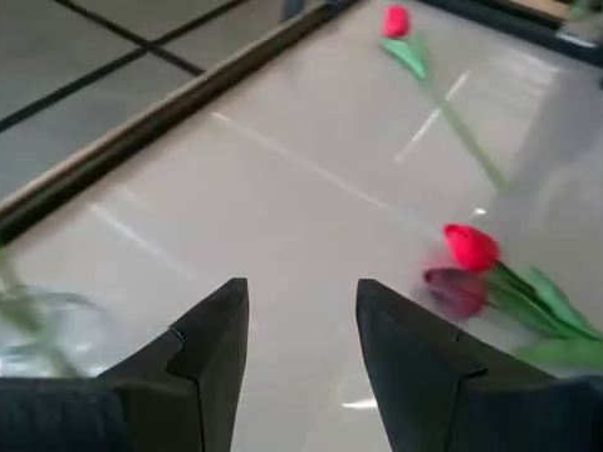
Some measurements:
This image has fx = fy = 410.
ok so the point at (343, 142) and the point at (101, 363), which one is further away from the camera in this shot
point at (343, 142)

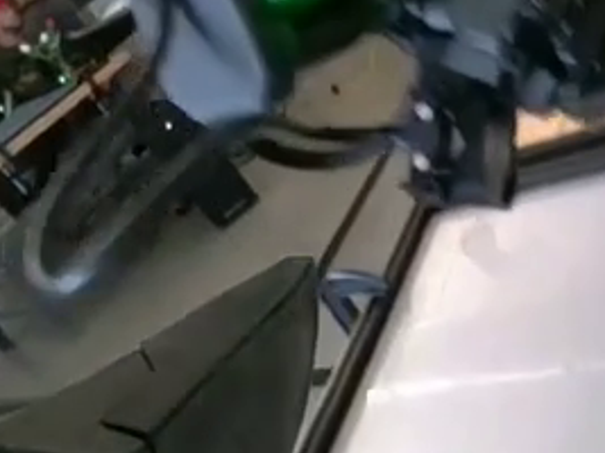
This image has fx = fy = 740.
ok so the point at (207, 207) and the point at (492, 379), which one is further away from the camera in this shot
point at (207, 207)

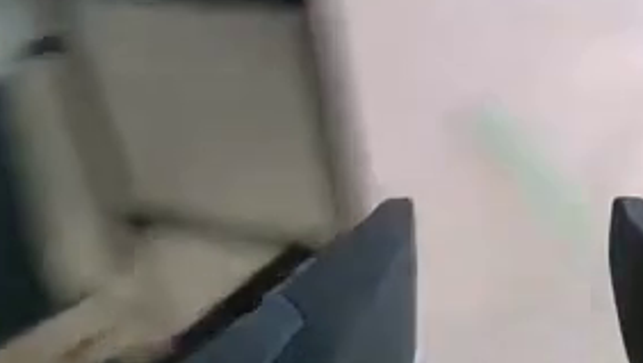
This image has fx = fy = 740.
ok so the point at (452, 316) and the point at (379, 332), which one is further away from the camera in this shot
point at (452, 316)

